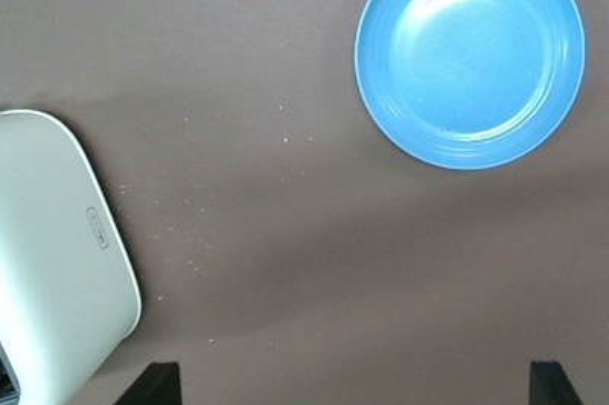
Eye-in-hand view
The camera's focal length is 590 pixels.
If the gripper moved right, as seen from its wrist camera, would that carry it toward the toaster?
no
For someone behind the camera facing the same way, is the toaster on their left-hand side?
yes
